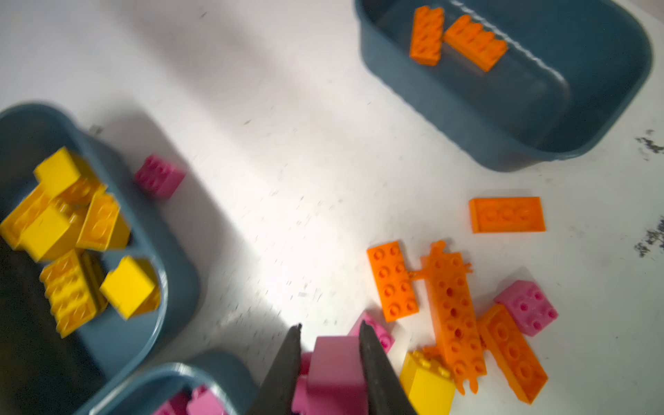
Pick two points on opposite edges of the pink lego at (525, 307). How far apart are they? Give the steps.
True size ≈ 3.3 cm
Opposite edges: (513, 318), (543, 293)
Size in pixels = √((543 − 513)² + (318 − 293)²) = 39 px
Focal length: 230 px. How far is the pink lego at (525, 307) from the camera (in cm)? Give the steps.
Depth = focal length × true size ÷ size in pixels = 230 × 3.3 ÷ 39 = 19.5 cm
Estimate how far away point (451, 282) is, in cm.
20.9
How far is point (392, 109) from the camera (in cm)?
26.3
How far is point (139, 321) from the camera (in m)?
0.229
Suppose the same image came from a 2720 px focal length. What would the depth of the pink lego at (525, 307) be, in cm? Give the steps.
Depth = focal length × true size ÷ size in pixels = 2720 × 3.3 ÷ 39 = 230.2 cm
